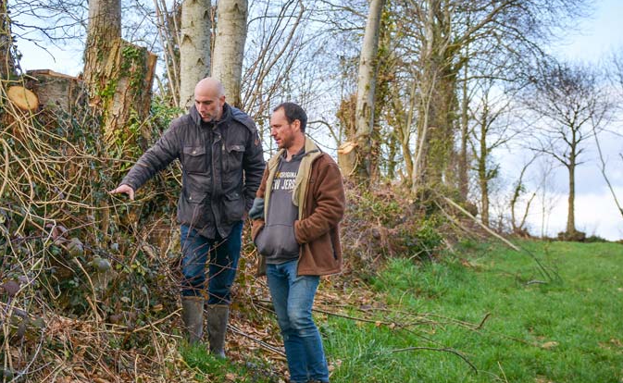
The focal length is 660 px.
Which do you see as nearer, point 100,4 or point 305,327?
point 305,327

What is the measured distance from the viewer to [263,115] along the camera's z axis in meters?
9.23

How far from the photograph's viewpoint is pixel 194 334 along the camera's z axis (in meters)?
5.44

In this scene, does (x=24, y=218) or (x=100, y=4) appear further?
(x=100, y=4)

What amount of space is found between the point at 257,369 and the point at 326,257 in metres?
1.25

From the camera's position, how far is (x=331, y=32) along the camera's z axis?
20.0m

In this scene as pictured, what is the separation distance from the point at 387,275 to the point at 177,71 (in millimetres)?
4661

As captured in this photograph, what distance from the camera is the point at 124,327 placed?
185 inches

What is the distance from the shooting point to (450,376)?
580 cm

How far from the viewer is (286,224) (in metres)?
4.85

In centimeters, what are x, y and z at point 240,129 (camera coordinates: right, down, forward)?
(-59, -51, 543)

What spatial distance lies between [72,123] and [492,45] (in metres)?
20.6

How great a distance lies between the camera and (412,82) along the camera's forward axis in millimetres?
22165

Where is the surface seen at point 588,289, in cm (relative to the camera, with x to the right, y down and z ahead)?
(491, 174, 1210)

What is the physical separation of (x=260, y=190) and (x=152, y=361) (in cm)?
152

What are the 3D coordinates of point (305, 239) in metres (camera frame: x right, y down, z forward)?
(-0.05, 0.34, 4.75)

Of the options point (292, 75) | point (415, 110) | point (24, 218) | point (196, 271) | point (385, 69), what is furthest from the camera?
point (415, 110)

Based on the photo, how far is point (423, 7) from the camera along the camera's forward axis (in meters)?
23.1

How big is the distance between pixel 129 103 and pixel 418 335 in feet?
12.7

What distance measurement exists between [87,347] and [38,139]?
169 centimetres

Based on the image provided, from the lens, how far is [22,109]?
5.02 m

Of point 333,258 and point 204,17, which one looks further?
point 204,17

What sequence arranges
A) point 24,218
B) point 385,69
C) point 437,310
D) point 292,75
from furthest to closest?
point 385,69 > point 292,75 > point 437,310 > point 24,218
